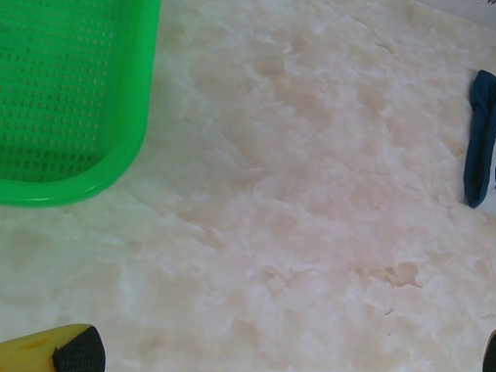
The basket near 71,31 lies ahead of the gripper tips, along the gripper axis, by 342 mm.
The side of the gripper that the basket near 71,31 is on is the left.
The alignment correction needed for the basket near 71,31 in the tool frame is 218 mm left and 61 mm up.
